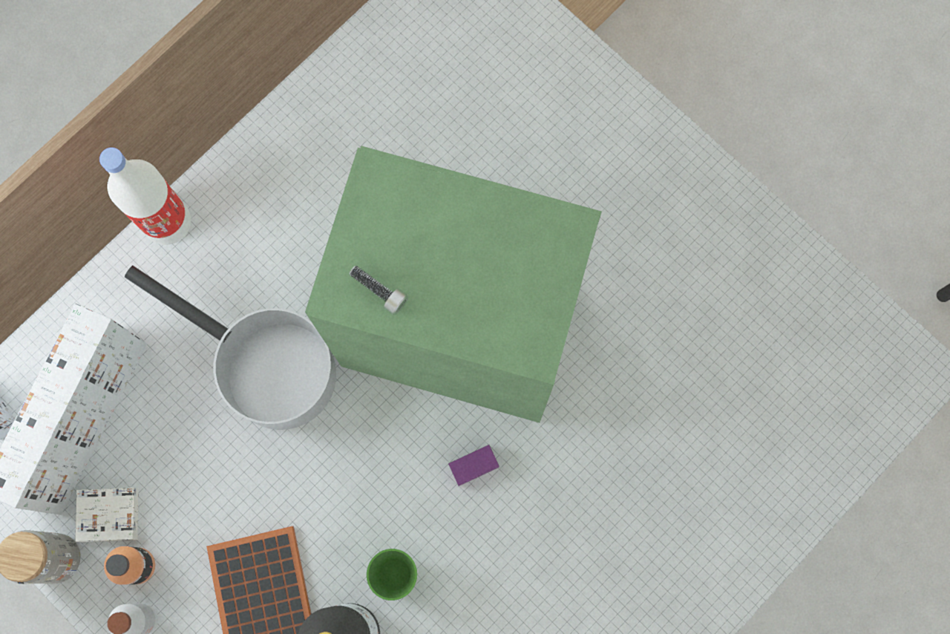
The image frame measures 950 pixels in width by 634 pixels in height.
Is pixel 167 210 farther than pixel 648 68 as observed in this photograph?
No

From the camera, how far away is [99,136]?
1915 mm

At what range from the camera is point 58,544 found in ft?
5.80

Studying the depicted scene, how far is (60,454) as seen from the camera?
1.76 metres

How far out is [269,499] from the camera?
73.75 inches

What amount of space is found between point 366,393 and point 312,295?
39.0 centimetres

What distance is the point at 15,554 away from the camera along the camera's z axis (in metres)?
1.71

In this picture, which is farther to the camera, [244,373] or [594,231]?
[244,373]

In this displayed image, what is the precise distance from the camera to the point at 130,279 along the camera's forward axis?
1820 millimetres

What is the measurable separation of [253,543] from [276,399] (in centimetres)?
21.8

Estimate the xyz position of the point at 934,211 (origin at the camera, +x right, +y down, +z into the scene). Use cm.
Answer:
(94.8, -21.7, 259.1)

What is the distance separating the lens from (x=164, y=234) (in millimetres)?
1900

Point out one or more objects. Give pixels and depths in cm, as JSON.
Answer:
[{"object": "pot", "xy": [261, 360], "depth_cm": 191.2}]

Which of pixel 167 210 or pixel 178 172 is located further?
pixel 178 172

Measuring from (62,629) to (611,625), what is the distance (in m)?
1.17

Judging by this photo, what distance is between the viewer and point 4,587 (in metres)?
2.45

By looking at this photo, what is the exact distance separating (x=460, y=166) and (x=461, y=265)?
18.15 inches

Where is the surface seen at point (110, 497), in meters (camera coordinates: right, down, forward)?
(-0.536, 0.266, 1.849)
